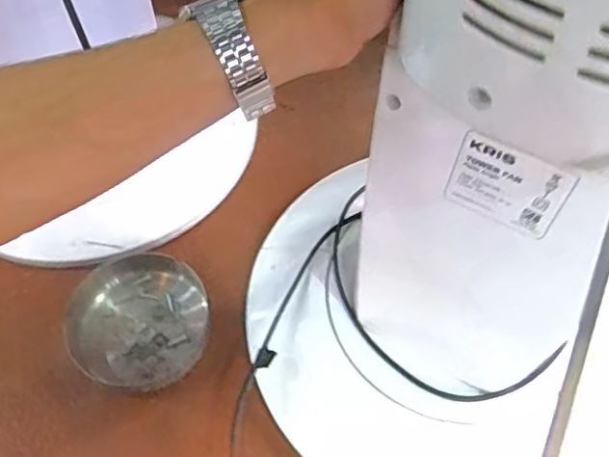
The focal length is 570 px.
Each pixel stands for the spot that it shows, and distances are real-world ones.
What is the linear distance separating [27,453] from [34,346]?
0.091m

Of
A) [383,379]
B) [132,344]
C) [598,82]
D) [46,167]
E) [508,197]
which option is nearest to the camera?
[598,82]

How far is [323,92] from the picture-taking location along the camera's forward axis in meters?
0.651

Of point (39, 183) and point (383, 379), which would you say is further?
point (383, 379)

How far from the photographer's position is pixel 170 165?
53.8cm

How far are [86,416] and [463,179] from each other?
36.9 cm

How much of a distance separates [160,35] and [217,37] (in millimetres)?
24

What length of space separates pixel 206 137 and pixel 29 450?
0.314 metres

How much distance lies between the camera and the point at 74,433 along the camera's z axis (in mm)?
474

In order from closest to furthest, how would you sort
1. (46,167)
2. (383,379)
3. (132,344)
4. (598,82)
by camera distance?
(598,82), (46,167), (383,379), (132,344)

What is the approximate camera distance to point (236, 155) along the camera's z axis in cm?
58.7

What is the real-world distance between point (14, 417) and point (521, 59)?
0.485 meters

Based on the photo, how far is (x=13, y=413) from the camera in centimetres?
48.6

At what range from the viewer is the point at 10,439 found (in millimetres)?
475

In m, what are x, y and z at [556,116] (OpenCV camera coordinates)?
(0.083, -0.037, 0.189)

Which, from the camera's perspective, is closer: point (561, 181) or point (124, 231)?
point (561, 181)

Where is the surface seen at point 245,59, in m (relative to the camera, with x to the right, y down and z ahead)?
(-0.026, -0.074, 0.250)

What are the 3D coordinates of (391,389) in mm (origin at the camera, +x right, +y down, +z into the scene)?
(67, 124, 443)

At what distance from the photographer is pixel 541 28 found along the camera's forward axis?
0.551 ft

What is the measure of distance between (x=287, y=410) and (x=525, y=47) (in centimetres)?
34.9

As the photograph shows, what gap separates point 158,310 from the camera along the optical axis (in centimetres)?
51.4

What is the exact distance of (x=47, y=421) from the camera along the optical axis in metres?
0.481
